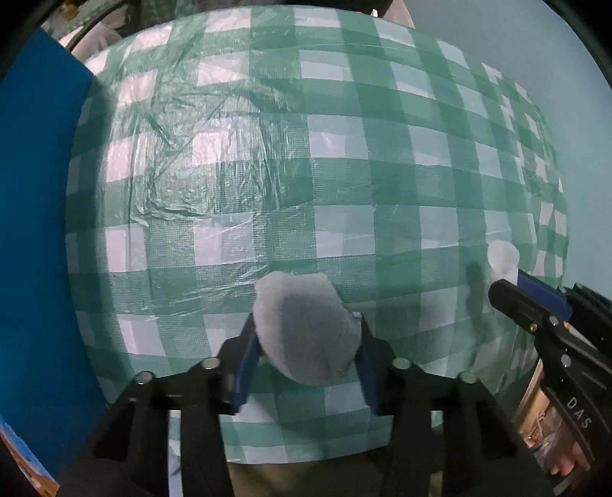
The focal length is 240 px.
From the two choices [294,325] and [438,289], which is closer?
[294,325]

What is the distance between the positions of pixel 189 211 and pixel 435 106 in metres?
0.176

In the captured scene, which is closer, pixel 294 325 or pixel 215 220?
pixel 294 325

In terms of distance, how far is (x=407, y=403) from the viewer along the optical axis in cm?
5.6

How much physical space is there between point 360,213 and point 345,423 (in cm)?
14.4

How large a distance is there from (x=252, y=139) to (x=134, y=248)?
0.091 meters

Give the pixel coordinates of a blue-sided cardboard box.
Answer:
[38,229]

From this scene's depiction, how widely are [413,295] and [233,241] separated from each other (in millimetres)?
109

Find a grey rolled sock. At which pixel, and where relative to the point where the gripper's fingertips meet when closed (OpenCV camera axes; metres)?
[306, 328], offset (0.001, -0.006, -0.038)

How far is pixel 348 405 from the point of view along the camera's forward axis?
0.135m

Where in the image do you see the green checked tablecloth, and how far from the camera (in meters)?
[306,172], 0.118 meters

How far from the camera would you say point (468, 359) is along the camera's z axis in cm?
14.4

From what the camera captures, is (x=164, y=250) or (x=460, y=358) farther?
(x=460, y=358)

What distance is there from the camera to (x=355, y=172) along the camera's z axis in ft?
0.396

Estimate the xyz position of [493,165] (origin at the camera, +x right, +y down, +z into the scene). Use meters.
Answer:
(0.152, -0.074, 0.132)

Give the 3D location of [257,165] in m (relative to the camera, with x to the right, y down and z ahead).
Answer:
(-0.024, -0.048, 0.114)

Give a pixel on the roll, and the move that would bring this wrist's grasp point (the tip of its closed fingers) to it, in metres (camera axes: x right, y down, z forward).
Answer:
[502,258], offset (0.107, -0.034, -0.037)

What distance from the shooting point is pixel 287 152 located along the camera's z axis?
0.115 m

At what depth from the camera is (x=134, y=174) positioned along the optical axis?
10.5cm

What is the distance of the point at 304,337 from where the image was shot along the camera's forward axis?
92 millimetres

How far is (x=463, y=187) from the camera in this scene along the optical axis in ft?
0.426
